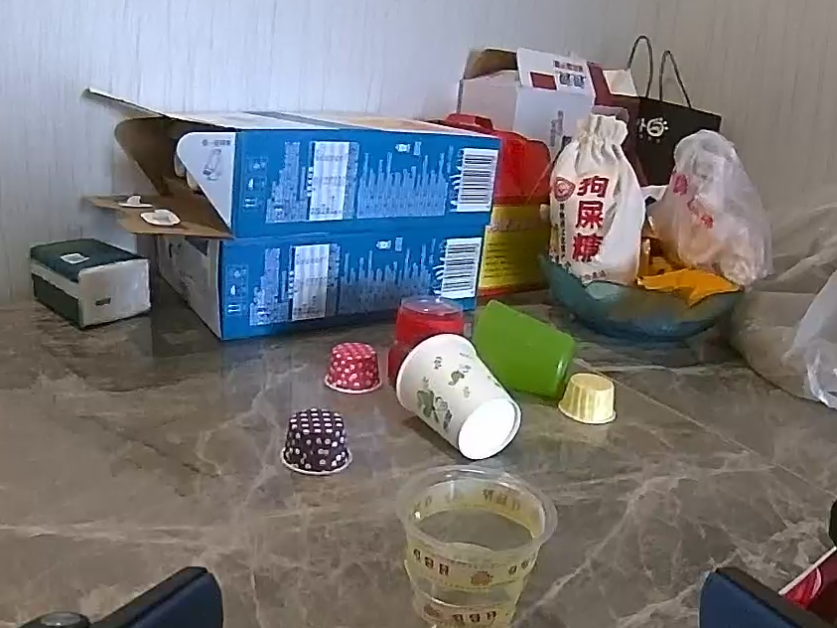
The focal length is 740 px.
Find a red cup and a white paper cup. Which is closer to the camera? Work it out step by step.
Red cup: at (429, 326), depth ≈ 59.0 cm
White paper cup: at (458, 393), depth ≈ 51.0 cm
Comparison: 51.0 < 59.0
Closer to the camera: white paper cup
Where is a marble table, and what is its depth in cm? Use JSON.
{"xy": [113, 455], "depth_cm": 47.2}
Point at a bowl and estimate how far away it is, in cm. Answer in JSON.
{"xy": [644, 306], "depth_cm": 73.2}
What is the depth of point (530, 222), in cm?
88.1
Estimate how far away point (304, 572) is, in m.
0.392
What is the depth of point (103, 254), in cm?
69.8
